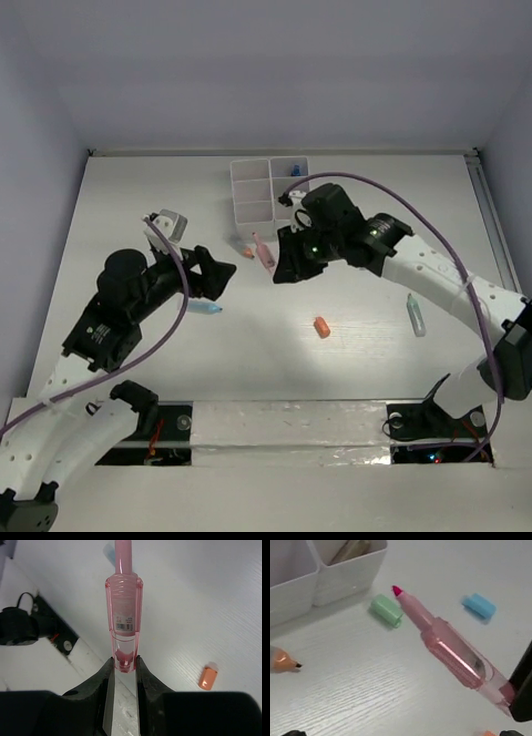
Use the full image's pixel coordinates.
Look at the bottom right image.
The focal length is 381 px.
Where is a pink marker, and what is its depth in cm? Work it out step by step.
Location: (455, 656)
Endpoints: (440, 661), (463, 638)
Size in the image = √((463 - 440)² + (661 - 638)²) = 33 px
Actual size ≈ 2.0 cm
Distance from the camera = focal length × actual size / size in the image = 381 × 2.0 / 33 = 23.1 cm
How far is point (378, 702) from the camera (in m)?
0.431
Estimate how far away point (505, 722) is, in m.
0.480
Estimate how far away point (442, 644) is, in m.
0.221
